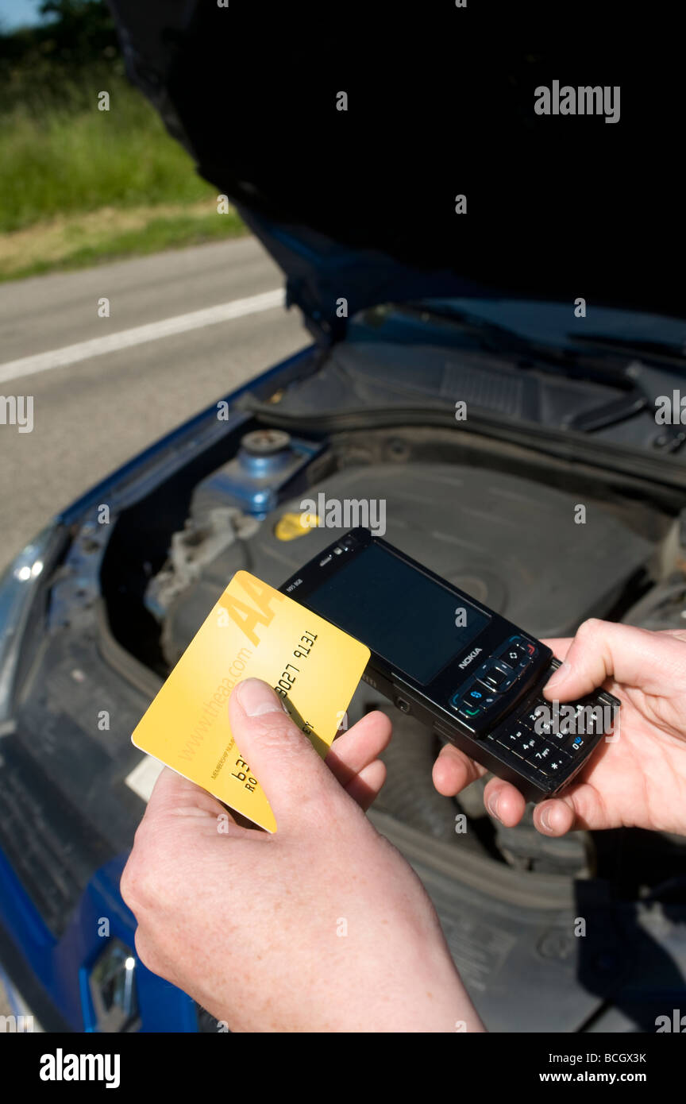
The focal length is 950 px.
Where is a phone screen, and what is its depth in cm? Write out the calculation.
Location: (398, 613)
Opposite edges: (328, 580), (467, 644)
Size in the image = √((467 − 328)² + (644 − 580)²) = 153 px
Actual size ≈ 5.7 cm
Distance from the camera = focal length × actual size / size in the image = 950 × 5.7 / 153 = 35.4 cm
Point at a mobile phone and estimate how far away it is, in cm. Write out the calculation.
Location: (453, 662)
Opposite edges: (317, 555), (583, 764)
Size in the image = √((583 − 317)² + (764 − 555)²) = 338 px
Actual size ≈ 12.3 cm
Distance from the camera = focal length × actual size / size in the image = 950 × 12.3 / 338 = 34.6 cm
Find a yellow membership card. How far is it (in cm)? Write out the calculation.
Location: (233, 659)
Opposite edges: (175, 770), (317, 617)
Size in the image = √((317 − 175)² + (770 − 617)²) = 209 px
Actual size ≈ 6.7 cm
Distance from the camera = focal length × actual size / size in the image = 950 × 6.7 / 209 = 30.5 cm
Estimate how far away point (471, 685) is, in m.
0.343
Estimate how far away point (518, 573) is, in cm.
49.4
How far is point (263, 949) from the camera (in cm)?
26.2
